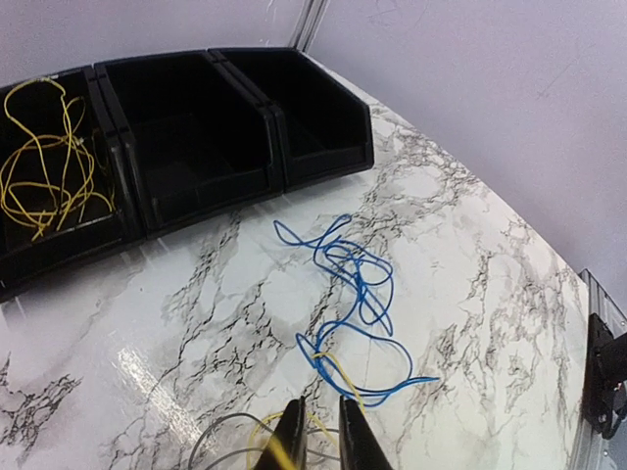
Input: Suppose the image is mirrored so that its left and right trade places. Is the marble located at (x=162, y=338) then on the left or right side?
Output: right
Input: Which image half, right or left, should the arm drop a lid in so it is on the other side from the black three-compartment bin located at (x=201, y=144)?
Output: right
